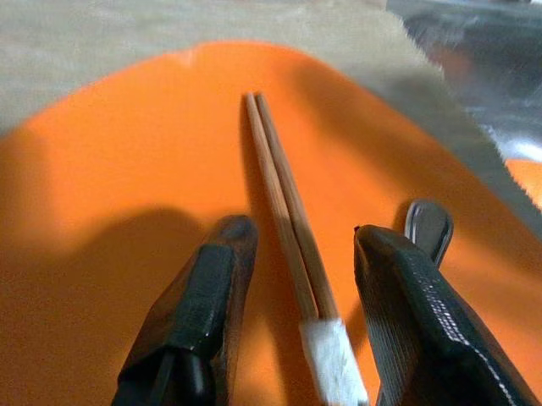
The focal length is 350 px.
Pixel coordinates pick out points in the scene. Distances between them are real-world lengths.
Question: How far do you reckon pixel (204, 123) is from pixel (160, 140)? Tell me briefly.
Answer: Just about 22 millimeters.

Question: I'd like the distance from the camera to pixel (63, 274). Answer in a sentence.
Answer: The depth is 107 millimeters.

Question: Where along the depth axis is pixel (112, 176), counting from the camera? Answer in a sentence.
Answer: It's roughly 130 millimeters from the lens.

